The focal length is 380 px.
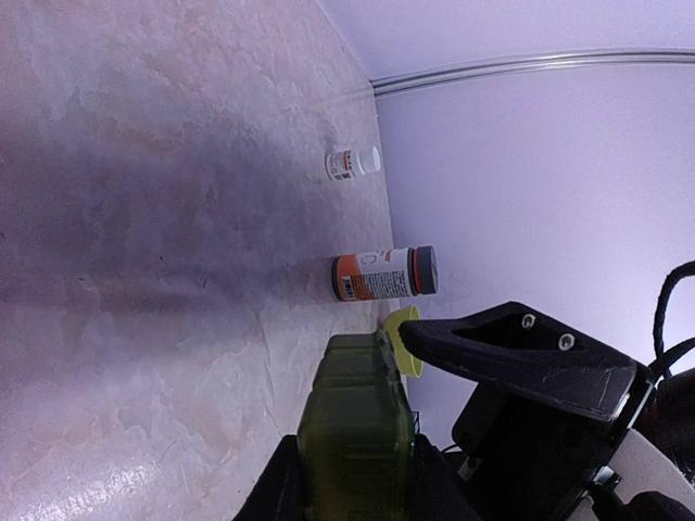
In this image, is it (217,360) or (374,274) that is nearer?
(217,360)

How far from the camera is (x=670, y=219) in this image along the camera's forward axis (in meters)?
0.62

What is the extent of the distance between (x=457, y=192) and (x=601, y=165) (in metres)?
0.33

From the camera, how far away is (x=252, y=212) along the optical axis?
0.916ft

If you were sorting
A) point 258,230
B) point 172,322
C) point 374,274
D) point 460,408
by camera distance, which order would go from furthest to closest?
point 460,408, point 374,274, point 258,230, point 172,322

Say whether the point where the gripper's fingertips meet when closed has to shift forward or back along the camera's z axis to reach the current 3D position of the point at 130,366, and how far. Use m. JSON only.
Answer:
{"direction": "forward", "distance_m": 0.062}

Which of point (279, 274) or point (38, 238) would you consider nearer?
point (38, 238)

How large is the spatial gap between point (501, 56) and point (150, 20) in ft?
2.51

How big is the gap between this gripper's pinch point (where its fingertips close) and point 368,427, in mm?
29

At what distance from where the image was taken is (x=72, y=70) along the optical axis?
0.13 m

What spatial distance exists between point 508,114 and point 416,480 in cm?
83.8

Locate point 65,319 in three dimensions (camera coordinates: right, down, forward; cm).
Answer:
(-11.6, 2.4, 12.7)

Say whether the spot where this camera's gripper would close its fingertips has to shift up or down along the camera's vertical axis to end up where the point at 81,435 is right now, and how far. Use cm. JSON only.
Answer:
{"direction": "down", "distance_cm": 2.2}

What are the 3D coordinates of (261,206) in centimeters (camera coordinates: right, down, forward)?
(-6.8, -4.3, 29.3)

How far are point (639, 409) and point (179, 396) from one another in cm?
21.6

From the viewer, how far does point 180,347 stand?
0.19 meters

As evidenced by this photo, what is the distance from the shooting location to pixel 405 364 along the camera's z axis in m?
0.55

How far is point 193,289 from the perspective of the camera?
0.21m

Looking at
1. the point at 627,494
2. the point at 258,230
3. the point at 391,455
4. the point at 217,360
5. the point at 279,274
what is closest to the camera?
the point at 391,455

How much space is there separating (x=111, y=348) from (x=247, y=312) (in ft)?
0.38

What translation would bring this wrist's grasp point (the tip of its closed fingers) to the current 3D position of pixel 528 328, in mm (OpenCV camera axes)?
(67, -25, 40)

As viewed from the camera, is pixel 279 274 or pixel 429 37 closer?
pixel 279 274

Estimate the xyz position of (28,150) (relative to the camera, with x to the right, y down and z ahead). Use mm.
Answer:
(-129, -45, 113)

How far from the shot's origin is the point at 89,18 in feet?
0.45

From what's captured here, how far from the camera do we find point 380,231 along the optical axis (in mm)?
655

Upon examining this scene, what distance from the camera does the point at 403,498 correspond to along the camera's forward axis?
0.210 feet

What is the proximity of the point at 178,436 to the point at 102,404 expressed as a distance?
2.11 inches
